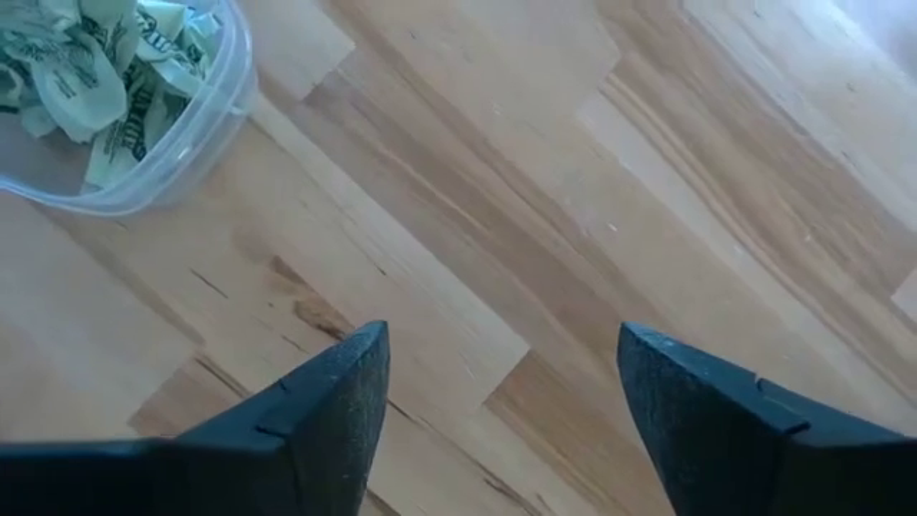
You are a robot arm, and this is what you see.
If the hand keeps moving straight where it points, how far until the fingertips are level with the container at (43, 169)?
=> Approx. 0.090 m.
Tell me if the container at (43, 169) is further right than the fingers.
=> Nope.
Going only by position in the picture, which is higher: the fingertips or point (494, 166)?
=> Point (494, 166).
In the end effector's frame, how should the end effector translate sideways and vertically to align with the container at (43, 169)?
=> Left by 0.181 m / up by 0.024 m.
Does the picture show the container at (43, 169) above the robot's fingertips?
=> Yep.
